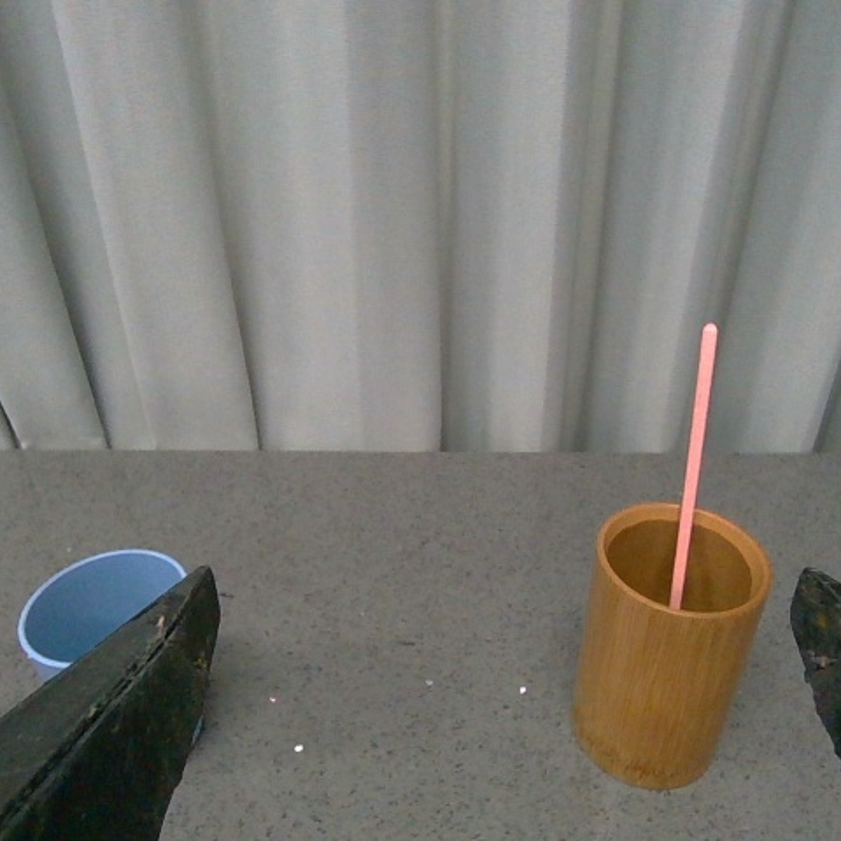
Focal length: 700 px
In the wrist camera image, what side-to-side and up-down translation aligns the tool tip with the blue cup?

Left: 7.8 inches, down: 7.8 inches.

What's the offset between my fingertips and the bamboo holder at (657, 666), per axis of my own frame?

Right: 3.8 inches, down: 7.4 inches, forward: 5.9 inches.

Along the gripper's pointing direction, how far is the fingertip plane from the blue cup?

7.5 inches.

